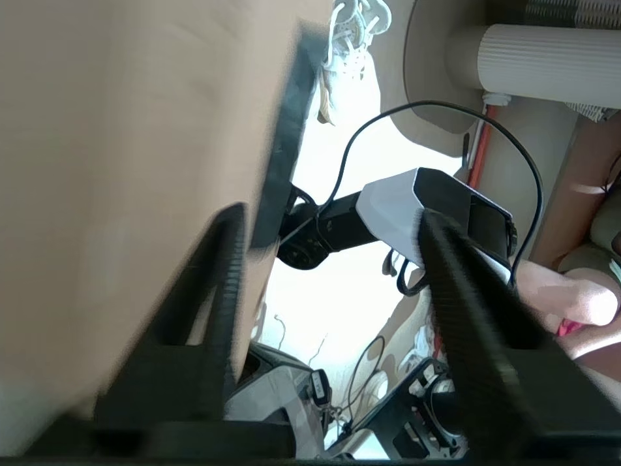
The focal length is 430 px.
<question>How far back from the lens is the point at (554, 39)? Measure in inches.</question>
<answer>approximately 38.9 inches</answer>
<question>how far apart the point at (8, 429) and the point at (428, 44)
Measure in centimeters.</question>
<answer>approximately 116.2 centimeters</answer>
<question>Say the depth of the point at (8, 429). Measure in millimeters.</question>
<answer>approximately 584 millimeters</answer>
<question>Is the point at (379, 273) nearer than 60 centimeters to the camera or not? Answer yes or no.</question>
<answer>no</answer>
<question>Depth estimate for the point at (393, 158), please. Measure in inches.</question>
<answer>approximately 47.3 inches</answer>
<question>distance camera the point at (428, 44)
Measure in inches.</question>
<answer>approximately 42.2 inches</answer>
